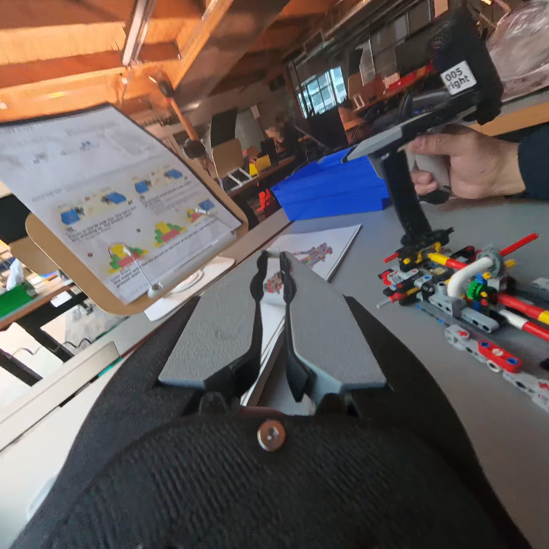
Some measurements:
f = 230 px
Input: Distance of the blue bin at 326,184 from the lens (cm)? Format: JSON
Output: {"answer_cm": 49.4}
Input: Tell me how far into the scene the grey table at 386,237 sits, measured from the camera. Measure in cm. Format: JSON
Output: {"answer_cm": 36.6}
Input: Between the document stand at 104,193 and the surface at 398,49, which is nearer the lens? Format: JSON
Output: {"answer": "document stand at 104,193"}
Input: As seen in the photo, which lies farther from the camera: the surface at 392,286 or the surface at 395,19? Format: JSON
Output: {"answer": "surface at 395,19"}
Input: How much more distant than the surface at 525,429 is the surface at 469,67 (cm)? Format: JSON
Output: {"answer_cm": 13.2}
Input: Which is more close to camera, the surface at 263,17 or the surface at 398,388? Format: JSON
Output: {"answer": "surface at 398,388"}
